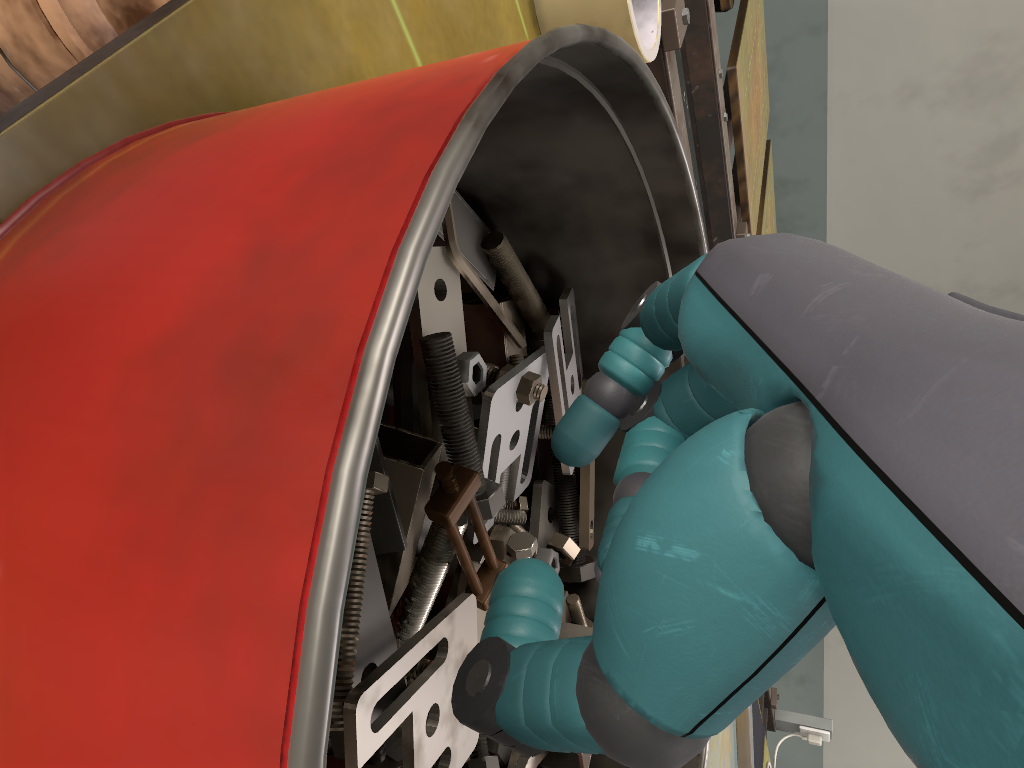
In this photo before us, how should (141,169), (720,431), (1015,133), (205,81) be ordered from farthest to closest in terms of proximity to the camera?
(1015,133)
(205,81)
(141,169)
(720,431)

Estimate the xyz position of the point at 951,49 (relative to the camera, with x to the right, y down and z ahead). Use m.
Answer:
(1.413, -1.076, 2.107)

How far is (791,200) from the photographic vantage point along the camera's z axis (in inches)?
104.71

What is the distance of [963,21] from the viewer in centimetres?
204.1

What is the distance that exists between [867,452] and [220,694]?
66 millimetres

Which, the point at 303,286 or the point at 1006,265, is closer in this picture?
the point at 303,286

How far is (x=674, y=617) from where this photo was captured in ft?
0.277

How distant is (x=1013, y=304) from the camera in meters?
2.726

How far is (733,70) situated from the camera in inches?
42.76

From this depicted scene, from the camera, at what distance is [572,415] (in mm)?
171

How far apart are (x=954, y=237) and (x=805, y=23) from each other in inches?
42.11

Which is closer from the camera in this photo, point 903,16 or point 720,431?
point 720,431

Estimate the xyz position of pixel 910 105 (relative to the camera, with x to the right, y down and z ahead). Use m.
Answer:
(1.379, -0.963, 2.266)

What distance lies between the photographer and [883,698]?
6.4cm

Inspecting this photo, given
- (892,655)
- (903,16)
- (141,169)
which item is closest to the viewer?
(892,655)

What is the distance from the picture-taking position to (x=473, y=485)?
0.570ft

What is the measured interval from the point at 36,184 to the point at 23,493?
0.074m

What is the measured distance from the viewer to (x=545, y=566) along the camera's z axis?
0.472 ft

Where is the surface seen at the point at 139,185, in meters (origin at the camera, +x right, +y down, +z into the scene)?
(-0.062, -0.033, 0.109)

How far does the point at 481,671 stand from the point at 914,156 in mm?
2844

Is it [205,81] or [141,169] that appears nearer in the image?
[141,169]

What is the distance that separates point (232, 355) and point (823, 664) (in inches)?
140.84

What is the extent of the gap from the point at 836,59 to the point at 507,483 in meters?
2.533
